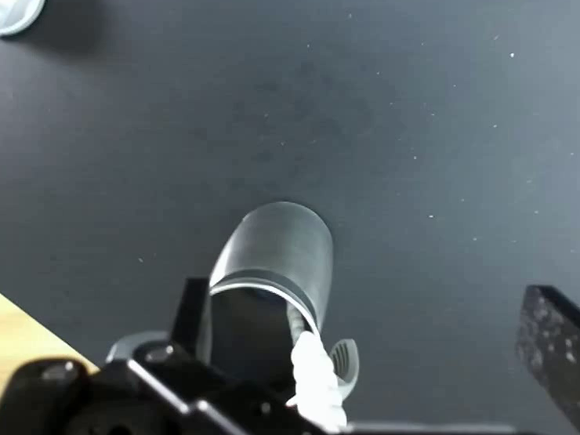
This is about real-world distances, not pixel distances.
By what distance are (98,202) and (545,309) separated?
0.478 metres

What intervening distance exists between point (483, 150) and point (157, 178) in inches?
11.72

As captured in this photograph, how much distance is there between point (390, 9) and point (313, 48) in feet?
0.237

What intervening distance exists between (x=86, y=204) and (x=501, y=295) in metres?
0.405

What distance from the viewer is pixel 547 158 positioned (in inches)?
20.36

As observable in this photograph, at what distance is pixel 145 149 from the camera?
0.539 m

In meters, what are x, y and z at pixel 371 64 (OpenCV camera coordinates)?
(0.070, -0.133, 0.509)

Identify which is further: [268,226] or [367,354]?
[367,354]

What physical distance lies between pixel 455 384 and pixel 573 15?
0.346 metres

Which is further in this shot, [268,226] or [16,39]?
[16,39]

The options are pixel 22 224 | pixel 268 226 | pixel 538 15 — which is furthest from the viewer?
pixel 22 224

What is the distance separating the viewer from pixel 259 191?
1.772 feet

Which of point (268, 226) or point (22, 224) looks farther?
point (22, 224)

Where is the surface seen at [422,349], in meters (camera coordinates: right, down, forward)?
(0.129, 0.128, 0.563)

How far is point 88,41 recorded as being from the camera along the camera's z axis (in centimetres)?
52.2

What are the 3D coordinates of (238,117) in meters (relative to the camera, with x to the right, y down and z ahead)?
(-0.047, -0.091, 0.527)

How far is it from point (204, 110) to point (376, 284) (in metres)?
0.229

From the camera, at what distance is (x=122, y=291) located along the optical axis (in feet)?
1.880

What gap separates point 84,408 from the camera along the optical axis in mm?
103

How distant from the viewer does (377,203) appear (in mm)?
535

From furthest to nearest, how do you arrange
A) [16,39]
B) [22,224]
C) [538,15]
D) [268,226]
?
[22,224] > [16,39] > [538,15] > [268,226]

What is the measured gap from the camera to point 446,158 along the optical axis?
522mm

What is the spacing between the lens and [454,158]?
0.522 metres
